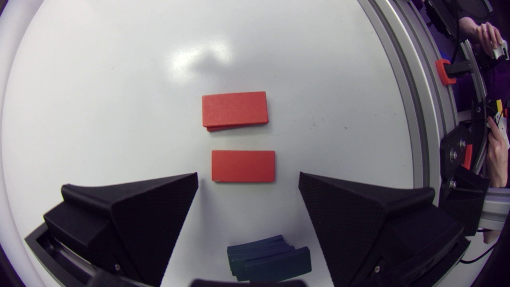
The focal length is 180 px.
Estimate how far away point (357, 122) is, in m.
0.127
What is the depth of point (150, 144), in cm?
12.1
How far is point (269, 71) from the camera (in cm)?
12.9
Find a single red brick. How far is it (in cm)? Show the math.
Location: (242, 166)
Edge pixels: (211, 166), (275, 166)
Apparent size = 275 - 211 = 64 px
Physical size ≈ 4.2 cm
Depth = focal length * physical size / apparent size = 180 * 4.2 / 64 = 11.8 cm
